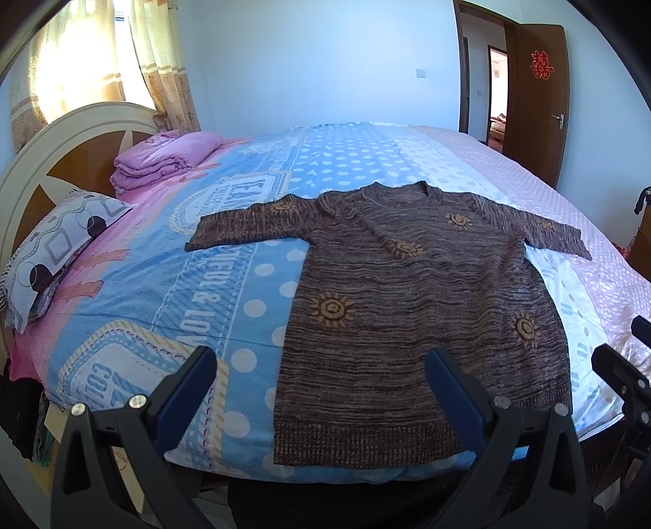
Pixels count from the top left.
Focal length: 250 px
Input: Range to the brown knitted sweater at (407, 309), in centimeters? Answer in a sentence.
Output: I'd estimate 27.9 cm.
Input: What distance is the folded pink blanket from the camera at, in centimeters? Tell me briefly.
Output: Somewhere near 85.5 cm.
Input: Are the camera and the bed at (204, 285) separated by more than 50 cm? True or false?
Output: false
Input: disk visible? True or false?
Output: false
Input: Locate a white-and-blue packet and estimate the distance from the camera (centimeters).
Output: I don't see a white-and-blue packet.
